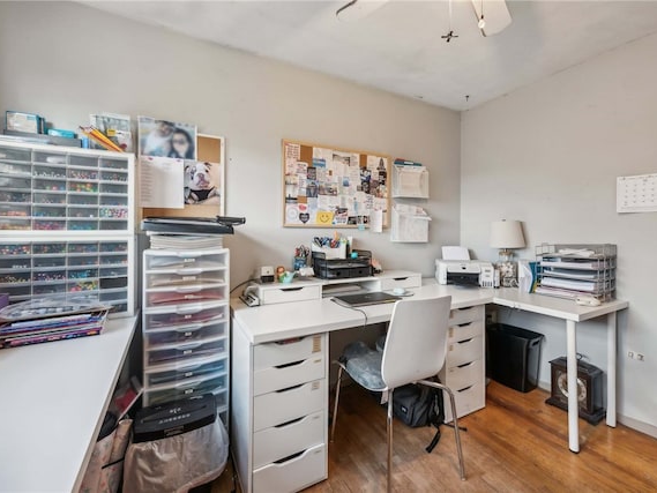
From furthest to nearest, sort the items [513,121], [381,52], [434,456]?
[513,121]
[381,52]
[434,456]

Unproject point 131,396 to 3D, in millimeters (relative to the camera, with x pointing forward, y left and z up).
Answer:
(1531, 984, -752)

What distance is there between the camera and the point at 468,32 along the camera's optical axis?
5.78 feet

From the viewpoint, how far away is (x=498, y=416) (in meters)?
1.99

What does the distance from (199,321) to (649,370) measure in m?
2.71

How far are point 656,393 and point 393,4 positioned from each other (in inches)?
108

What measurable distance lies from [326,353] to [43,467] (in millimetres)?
1055

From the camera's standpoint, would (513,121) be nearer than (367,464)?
No

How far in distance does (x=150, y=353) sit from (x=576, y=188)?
9.67 ft

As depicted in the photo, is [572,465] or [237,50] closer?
[572,465]

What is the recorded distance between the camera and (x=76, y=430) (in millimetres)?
714

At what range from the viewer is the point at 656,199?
172 cm

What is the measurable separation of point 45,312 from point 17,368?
0.32m

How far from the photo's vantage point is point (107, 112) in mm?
1718

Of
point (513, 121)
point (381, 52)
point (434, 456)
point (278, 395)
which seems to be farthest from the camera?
point (513, 121)

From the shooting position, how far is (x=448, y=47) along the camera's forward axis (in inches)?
75.5

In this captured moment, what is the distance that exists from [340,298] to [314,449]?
2.66ft

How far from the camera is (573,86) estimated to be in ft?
6.88

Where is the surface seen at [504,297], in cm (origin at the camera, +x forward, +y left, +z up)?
(203, -123, -36)

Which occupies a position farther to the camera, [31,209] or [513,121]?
[513,121]

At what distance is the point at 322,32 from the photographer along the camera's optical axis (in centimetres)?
181

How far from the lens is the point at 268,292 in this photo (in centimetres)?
179

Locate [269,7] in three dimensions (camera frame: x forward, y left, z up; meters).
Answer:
(1.62, 0.31, 1.29)
